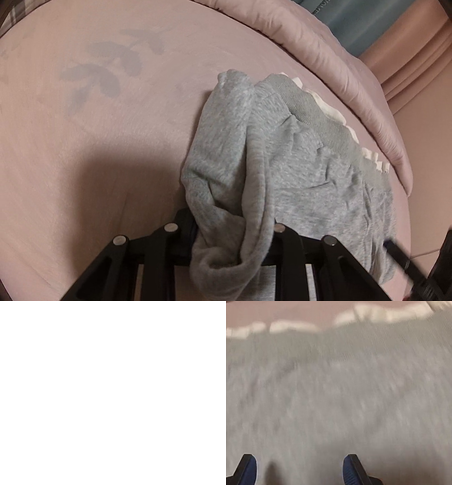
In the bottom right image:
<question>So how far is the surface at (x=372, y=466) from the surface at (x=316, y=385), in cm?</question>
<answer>They're about 7.9 cm apart.</answer>
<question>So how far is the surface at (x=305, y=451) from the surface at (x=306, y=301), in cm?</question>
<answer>They're about 27.7 cm apart.</answer>
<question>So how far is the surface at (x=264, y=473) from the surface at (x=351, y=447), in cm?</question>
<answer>They're about 6.6 cm apart.</answer>
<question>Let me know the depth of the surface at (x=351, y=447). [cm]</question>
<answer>14.8 cm from the camera.</answer>
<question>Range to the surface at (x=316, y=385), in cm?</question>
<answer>About 17.8 cm from the camera.</answer>
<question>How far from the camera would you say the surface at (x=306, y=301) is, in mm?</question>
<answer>Estimated at 340 mm.</answer>
